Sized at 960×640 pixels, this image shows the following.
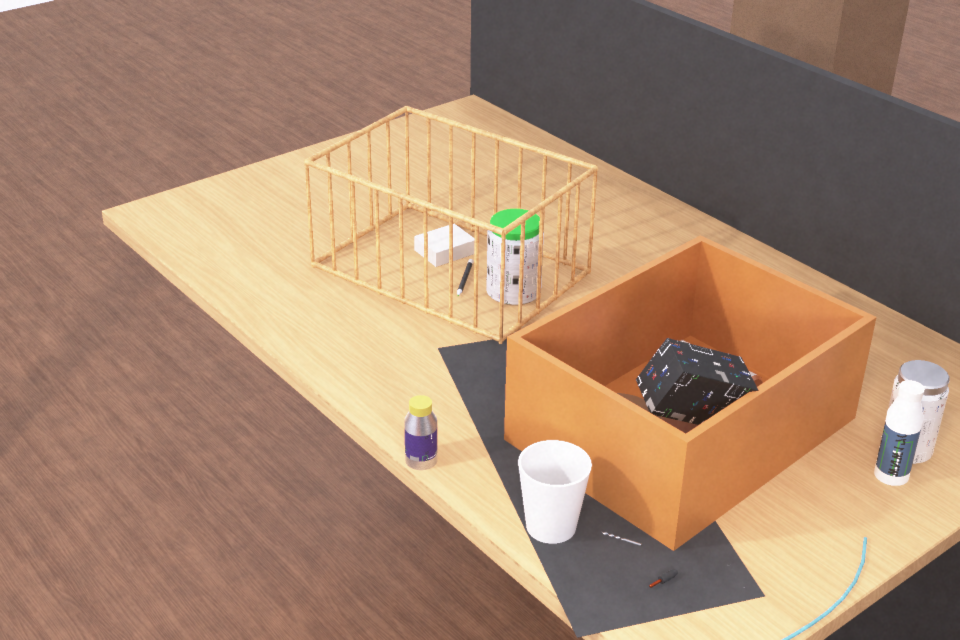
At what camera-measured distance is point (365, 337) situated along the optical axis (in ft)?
6.63

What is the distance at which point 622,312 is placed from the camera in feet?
6.13

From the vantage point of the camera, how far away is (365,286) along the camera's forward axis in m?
2.13

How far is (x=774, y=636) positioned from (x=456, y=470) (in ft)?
1.54

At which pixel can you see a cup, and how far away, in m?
(553, 502), 1.592 m

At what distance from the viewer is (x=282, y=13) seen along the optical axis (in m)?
5.58

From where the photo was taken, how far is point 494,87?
273.3 centimetres

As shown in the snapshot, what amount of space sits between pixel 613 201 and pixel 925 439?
826 mm

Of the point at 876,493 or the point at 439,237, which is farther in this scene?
the point at 439,237

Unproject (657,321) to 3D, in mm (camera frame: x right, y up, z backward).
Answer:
(261, -2, -1946)

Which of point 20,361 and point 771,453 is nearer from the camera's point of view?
point 771,453

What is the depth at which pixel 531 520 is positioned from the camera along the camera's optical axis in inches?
64.26

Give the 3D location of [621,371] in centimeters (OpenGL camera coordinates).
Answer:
(20.7, -7.5, -193.3)

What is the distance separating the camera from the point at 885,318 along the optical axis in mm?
2086

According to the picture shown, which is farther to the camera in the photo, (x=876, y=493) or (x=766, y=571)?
(x=876, y=493)

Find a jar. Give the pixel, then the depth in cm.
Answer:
[513, 257], 204.7 cm

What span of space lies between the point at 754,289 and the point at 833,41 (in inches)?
73.72

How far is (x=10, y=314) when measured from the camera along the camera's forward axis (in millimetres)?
3605

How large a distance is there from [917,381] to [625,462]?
0.41 metres
